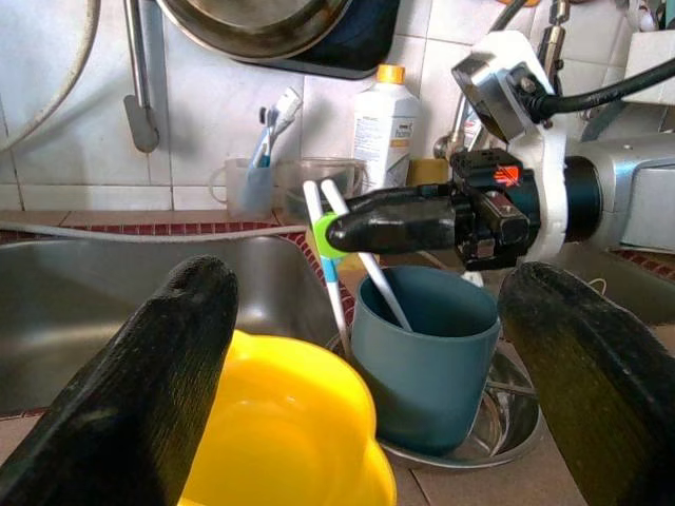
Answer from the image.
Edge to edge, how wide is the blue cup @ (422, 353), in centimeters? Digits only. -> 7.6
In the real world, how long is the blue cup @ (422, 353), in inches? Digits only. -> 4.2
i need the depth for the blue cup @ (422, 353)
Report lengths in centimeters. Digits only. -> 21.0
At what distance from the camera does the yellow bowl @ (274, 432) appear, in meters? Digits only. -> 0.227
